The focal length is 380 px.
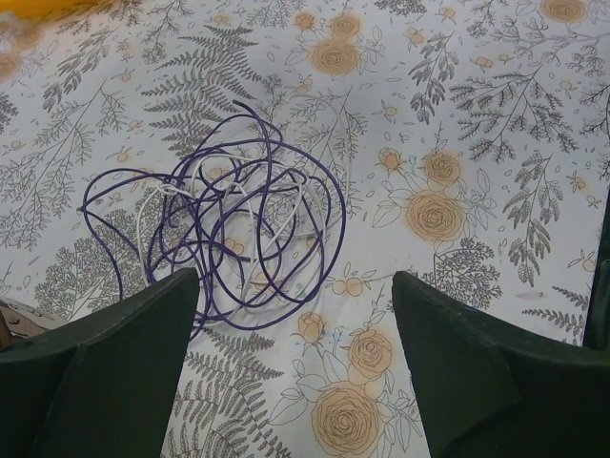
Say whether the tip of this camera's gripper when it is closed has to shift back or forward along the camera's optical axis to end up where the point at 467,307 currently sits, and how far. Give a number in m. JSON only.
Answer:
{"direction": "back", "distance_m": 0.046}

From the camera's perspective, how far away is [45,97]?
12.97 inches

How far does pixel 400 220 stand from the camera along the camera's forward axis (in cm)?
26.5

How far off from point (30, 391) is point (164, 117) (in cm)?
29.2

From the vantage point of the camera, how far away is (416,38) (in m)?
0.338

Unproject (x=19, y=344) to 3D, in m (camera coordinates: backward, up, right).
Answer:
(-0.075, -0.023, -0.057)

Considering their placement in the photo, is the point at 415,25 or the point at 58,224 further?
the point at 415,25

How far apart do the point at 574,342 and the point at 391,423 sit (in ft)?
0.405

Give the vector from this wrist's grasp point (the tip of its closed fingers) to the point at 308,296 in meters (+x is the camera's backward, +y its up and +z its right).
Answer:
(-0.095, -0.023, 0.008)

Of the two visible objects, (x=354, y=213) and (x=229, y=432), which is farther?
(x=354, y=213)

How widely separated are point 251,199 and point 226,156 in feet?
0.145

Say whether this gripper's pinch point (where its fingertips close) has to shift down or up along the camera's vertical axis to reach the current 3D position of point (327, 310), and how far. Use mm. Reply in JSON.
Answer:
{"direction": "down", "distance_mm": 32}

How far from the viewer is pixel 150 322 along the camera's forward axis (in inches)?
4.01

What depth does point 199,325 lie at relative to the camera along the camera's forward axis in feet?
0.769

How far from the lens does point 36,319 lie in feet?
0.539

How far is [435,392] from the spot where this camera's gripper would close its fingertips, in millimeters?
66

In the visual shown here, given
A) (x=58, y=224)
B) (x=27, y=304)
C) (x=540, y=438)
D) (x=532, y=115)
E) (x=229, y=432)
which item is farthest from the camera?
(x=532, y=115)

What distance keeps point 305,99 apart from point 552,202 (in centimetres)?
20.4

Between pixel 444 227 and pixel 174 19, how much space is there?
321mm

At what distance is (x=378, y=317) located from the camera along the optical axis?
0.781 feet

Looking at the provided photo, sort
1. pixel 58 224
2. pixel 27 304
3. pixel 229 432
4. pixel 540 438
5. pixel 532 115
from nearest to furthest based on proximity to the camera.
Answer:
pixel 540 438 → pixel 229 432 → pixel 27 304 → pixel 58 224 → pixel 532 115

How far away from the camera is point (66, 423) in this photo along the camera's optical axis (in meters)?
0.066

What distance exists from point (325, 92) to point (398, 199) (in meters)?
0.117

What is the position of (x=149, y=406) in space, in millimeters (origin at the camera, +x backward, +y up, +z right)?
(-102, -48, -41)

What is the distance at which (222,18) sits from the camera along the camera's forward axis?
361 millimetres

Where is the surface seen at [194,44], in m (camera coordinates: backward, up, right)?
(-0.348, 0.176, -0.096)

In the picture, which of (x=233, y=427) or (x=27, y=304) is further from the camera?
(x=27, y=304)
